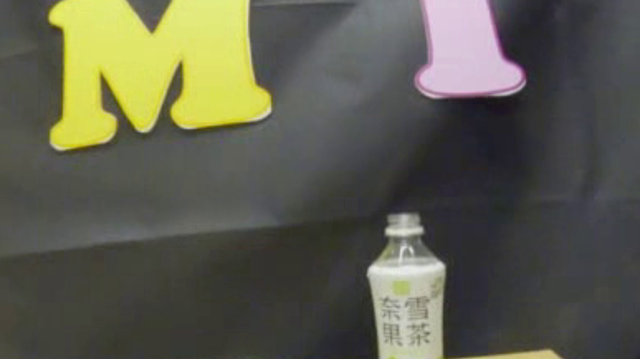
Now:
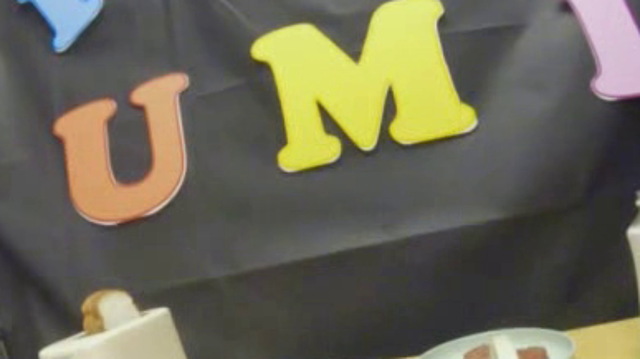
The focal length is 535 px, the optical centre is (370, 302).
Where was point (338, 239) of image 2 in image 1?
[90, 233]
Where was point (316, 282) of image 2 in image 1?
[64, 279]
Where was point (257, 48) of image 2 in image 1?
[55, 11]
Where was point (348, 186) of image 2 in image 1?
[119, 171]
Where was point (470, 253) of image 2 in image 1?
[228, 264]
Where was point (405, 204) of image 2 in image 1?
[175, 198]
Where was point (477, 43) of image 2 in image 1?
[293, 21]
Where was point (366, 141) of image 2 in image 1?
[143, 122]
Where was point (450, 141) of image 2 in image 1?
[237, 130]
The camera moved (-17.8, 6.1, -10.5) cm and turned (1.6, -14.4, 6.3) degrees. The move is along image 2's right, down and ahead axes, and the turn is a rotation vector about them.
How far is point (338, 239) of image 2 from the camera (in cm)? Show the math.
Same point in image 1: (90, 233)
Lens distortion: too large to triangulate
Depth by eye: about 88.3 cm
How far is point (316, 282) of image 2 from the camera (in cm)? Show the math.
Same point in image 1: (64, 279)
Lens distortion: too large to triangulate
Depth by eye: about 89.9 cm
